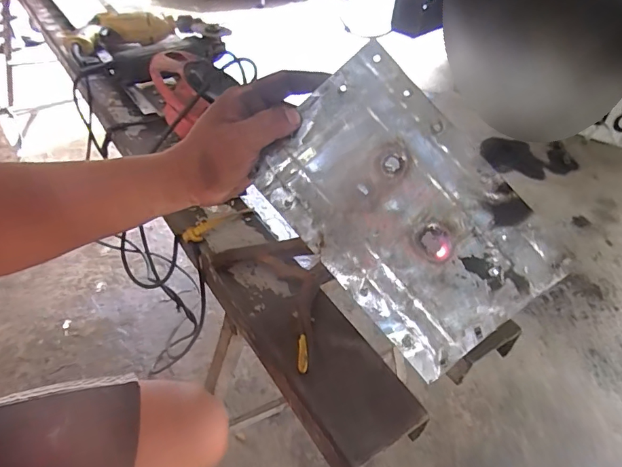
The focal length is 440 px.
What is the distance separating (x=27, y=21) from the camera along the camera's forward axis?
6.254 ft

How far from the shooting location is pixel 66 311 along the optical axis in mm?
1035

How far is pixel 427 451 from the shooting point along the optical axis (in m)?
0.886

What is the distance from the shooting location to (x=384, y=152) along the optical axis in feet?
1.259

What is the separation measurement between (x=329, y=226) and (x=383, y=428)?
193mm

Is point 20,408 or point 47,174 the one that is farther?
point 20,408

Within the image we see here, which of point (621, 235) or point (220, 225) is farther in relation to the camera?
point (621, 235)

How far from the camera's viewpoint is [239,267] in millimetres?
532

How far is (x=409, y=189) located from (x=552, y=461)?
836 mm

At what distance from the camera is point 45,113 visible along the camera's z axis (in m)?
1.595

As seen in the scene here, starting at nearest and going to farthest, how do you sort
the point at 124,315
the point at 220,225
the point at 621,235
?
the point at 220,225, the point at 124,315, the point at 621,235

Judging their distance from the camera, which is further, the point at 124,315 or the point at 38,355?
the point at 124,315

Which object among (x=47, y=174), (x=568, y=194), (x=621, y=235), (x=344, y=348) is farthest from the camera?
(x=568, y=194)

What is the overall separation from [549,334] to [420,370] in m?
0.924

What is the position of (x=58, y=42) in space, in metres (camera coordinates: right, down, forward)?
(-0.520, -0.393, 0.905)

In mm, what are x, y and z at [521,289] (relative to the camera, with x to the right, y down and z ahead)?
(177, 47, 370)

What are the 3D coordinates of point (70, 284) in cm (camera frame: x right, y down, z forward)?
(-59.5, 12.5, 109.1)

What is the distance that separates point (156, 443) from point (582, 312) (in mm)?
1151

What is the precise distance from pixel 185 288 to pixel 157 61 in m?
0.623

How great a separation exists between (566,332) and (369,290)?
3.295 feet

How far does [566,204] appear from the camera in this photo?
156.2 cm

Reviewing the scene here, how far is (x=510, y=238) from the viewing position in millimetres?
373

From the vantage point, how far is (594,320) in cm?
118.0
